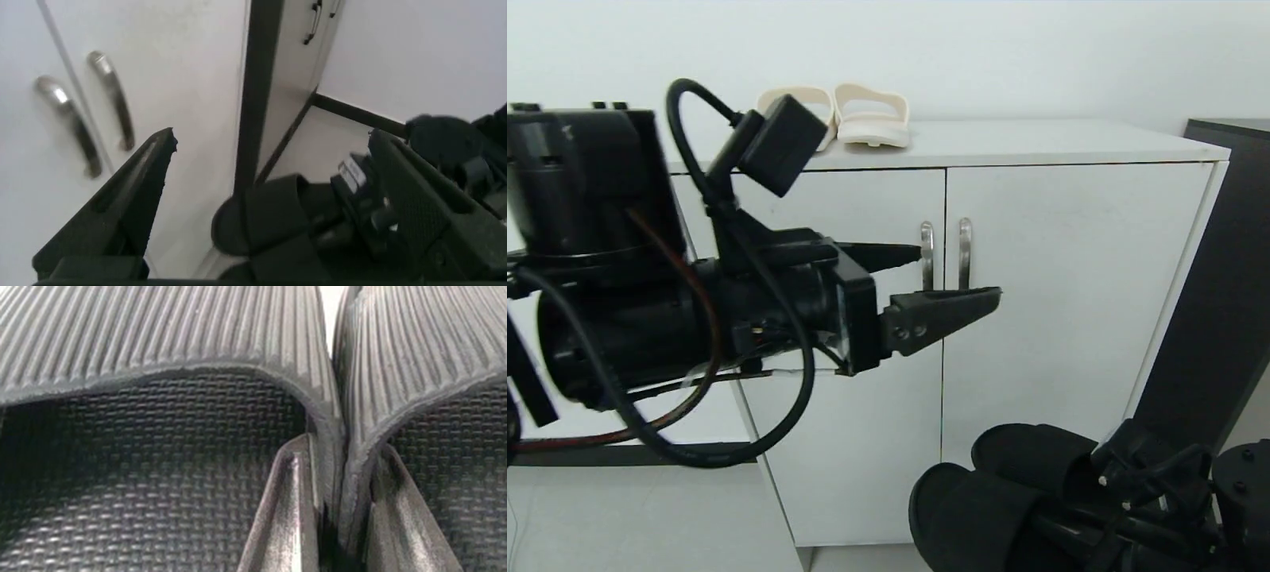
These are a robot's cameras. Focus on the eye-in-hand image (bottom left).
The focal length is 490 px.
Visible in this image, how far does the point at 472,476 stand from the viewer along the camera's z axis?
0.371 feet

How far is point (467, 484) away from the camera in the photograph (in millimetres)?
112

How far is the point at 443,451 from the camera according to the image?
0.118 metres

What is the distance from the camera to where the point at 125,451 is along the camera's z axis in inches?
4.80

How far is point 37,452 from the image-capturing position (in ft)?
0.402

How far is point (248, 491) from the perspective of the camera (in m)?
0.114

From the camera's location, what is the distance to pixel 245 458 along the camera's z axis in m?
0.120

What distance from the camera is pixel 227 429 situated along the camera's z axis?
4.87 inches
